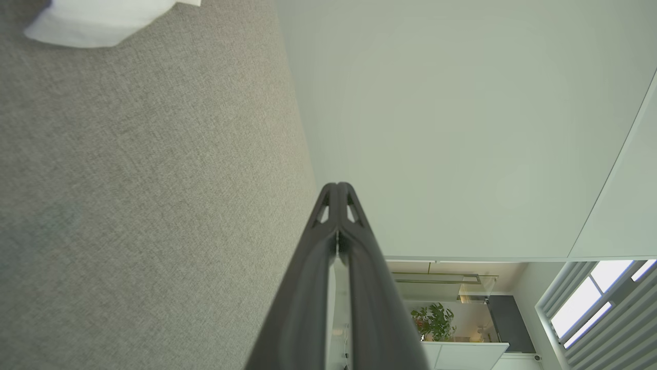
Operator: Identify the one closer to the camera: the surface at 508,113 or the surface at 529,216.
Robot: The surface at 508,113.
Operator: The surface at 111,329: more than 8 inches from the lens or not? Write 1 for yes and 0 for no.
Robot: 0
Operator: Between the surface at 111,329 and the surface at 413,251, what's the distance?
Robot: 37.2 inches.
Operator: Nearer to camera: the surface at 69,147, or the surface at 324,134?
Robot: The surface at 69,147.
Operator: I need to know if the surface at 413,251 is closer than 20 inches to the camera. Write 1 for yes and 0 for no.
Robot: 0
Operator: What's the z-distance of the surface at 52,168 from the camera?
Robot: 3.9 inches.
